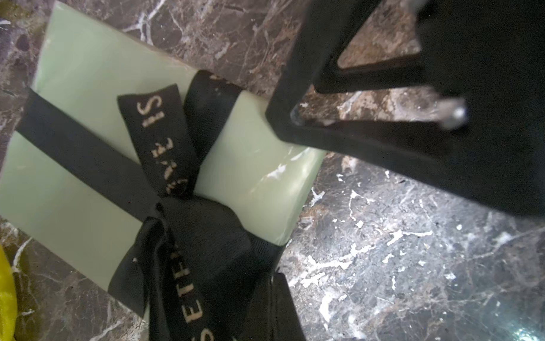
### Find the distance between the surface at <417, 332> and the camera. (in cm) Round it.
15

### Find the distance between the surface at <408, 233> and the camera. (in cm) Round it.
14

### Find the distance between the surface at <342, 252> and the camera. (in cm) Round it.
15

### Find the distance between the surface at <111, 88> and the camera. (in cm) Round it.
11

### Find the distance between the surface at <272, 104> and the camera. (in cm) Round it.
8

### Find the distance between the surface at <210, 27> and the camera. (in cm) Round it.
16

